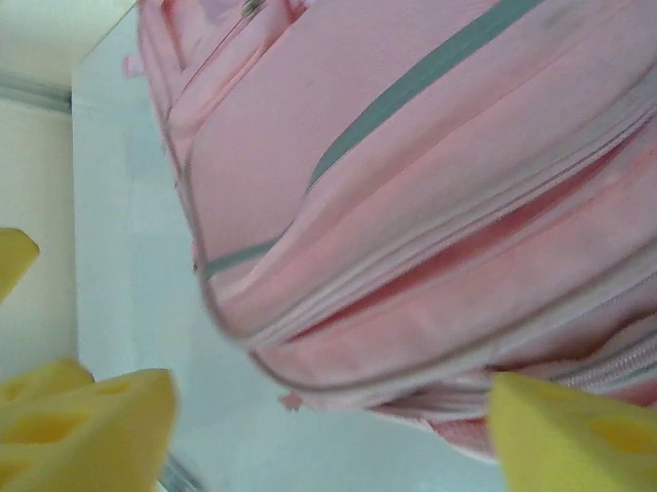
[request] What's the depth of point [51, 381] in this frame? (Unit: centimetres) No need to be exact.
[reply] Maybe 10 cm.
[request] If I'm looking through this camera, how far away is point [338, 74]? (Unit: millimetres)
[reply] Approximately 206 mm.
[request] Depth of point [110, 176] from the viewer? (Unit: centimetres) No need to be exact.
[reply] About 56 cm from the camera.
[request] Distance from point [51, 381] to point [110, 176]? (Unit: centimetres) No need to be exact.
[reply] 53 cm or so.
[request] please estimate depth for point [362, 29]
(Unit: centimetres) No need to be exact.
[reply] The depth is 20 cm.
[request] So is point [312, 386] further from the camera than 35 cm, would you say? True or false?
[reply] false
